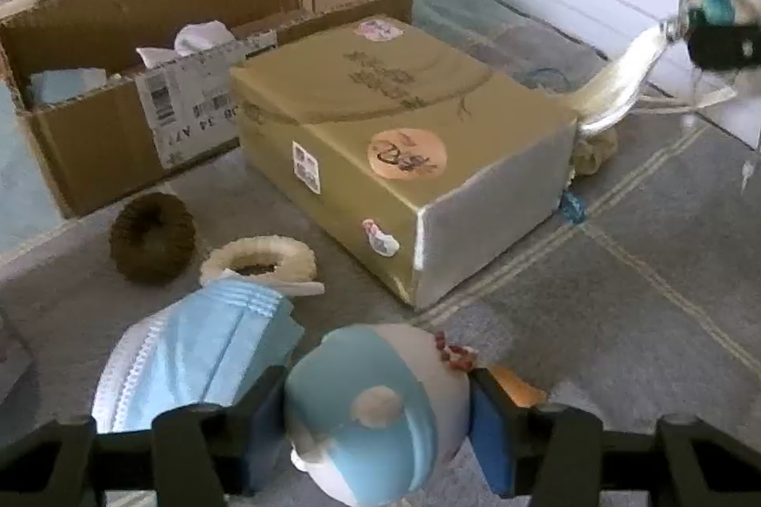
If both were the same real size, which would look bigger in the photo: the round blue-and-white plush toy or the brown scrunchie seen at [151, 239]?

the round blue-and-white plush toy

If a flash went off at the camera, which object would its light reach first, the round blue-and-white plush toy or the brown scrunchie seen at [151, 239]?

the round blue-and-white plush toy

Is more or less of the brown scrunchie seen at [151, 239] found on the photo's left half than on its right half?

more

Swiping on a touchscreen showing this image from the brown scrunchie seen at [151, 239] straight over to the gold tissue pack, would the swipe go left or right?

right

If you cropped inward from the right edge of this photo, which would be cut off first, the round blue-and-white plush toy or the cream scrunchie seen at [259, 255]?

the round blue-and-white plush toy

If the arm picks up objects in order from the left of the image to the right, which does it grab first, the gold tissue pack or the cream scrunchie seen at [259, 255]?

the cream scrunchie

